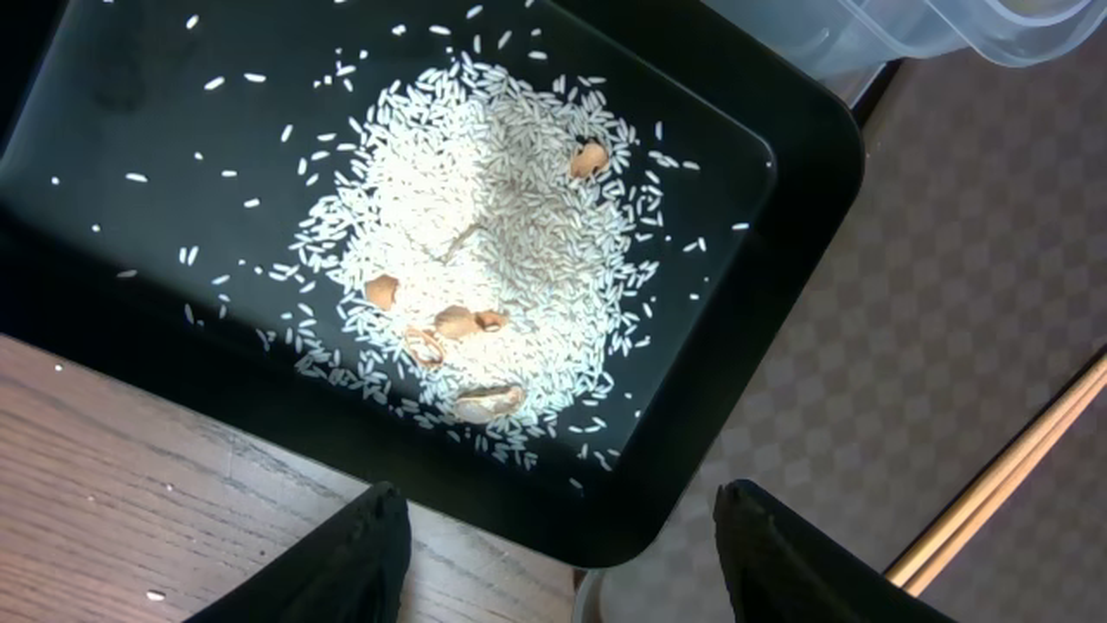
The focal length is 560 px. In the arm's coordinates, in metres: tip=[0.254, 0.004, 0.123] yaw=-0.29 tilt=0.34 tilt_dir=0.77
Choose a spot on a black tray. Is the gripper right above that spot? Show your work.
Black tray: pixel (121, 115)
Going straight down, the gripper lands at: (501, 346)
Offset right in the picture ~ -0.128 m
Offset up in the picture ~ 0.083 m
Picture right, in the arm's axes = (cos(yaw), sin(yaw)) = (cos(-0.29), sin(-0.29)) = (0.958, -0.286)
Picture up, in the arm's axes = (-sin(yaw), cos(yaw)) = (0.286, 0.958)
Move = offset right * picture right + offset up * picture up = -0.128 * (0.958, -0.286) + 0.083 * (0.286, 0.958) = (-0.099, 0.116) m
Target = tip + move = (0.254, 0.004) + (-0.099, 0.116) = (0.155, 0.120) m
Distance to move = sqrt((-0.099)**2 + 0.116**2) = 0.153 m
Lined up (within 0.02 m)? 0.153 >= 0.02, so no
